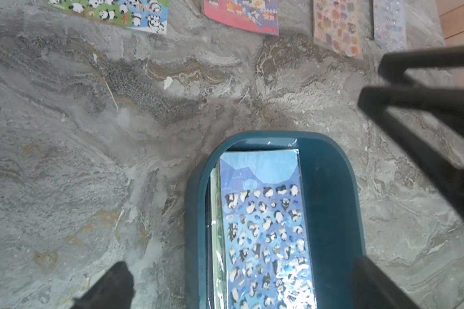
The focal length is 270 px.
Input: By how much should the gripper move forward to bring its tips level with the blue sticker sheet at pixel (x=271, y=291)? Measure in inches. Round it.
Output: 3
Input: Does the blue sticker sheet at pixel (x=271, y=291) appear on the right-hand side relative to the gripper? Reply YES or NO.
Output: YES.
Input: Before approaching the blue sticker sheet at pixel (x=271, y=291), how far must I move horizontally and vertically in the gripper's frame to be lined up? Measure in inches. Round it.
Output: 1 to the right / 6 down
